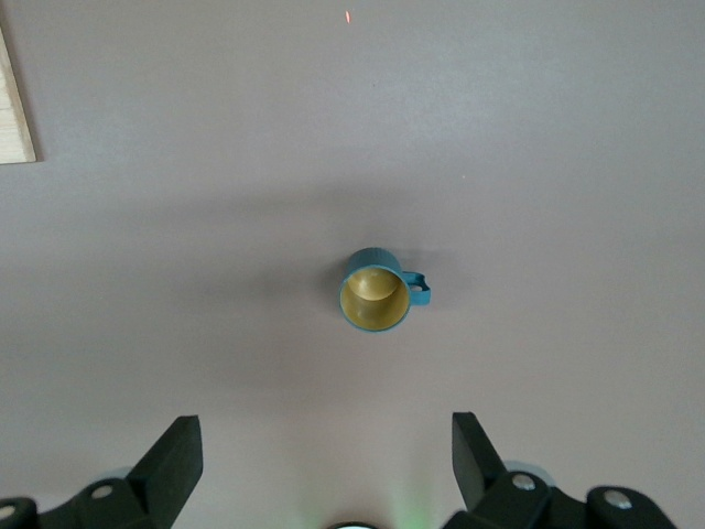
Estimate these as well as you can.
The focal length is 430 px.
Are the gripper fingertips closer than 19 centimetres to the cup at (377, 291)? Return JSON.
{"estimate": false}
